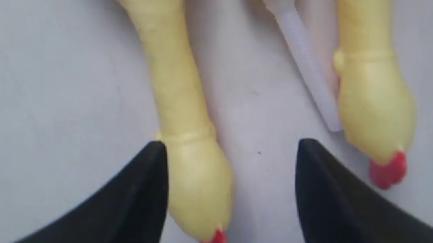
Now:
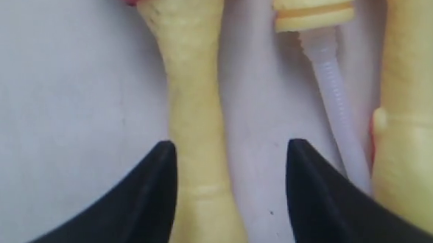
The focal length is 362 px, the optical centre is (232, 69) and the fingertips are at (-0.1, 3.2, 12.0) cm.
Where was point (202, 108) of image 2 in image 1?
[176, 67]
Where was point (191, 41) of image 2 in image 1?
[155, 10]
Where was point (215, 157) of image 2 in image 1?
[193, 108]
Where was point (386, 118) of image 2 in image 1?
[344, 58]
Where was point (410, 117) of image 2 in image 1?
[362, 54]
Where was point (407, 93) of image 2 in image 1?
[357, 33]
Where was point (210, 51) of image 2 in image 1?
[175, 17]
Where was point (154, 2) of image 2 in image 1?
out of view
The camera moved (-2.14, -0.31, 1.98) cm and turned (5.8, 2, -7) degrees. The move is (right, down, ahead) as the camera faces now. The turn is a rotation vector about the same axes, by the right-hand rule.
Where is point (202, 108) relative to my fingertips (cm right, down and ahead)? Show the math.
In image 1: (176, 67)
Lens distortion: small
Without the rotation = (176, 67) rotated by (-5.8, -2, 7) degrees = (161, 96)
Shift in x = 161 − 202 = -41 px
Pixels from centre = 161 − 232 = -71 px
Depth = (focal length × move right − pixels from centre × move ahead) / shift = (362 × (-2.14) − (-71) × 1.98) / (-41) = (-774.68 − (-140.58)) / (-41) = -634.1 / (-41) = 15.5 cm
Right of the camera = (x − centre x) × depth / focal length = (202 − 232) × 15.5 / 362 = -1.3 cm
Down from the camera = (y − centre y) × depth / focal length = (108 − 69) × 15.5 / 362 = 1.7 cm
From the fingertips = (right, down, depth) − fingertips = (-1.3, 1.7, 15.5) − (-0.1, 3.2, 12.0) = (-1.2, -1.5, 3.5) cm
Would the fingertips close on that exact spot? no
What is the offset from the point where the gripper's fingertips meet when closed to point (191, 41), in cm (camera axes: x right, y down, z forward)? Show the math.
In image 1: (155, 10)
Lens distortion: small
Without the rotation = (155, 10) rotated by (-5.8, -2, 7) degrees = (148, 37)
Shift in x = 148 − 191 = -43 px
Pixels from centre = 148 − 232 = -84 px
Depth = (focal length × move right − pixels from centre × move ahead) / shift = (362 × (-2.14) − (-84) × 1.98) / (-43) = (-774.68 − (-166.32)) / (-43) = -608.36 / (-43) = 14.1 cm
Right of the camera = (x − centre x) × depth / focal length = (191 − 232) × 14.1 / 362 = -1.6 cm
Down from the camera = (y − centre y) × depth / focal length = (41 − 69) × 14.1 / 362 = -1.1 cm
From the fingertips = (right, down, depth) − fingertips = (-1.6, -1.1, 14.1) − (-0.1, 3.2, 12.0) = (-1.5, -4.3, 2.1) cm
Would the fingertips close on that exact spot? no
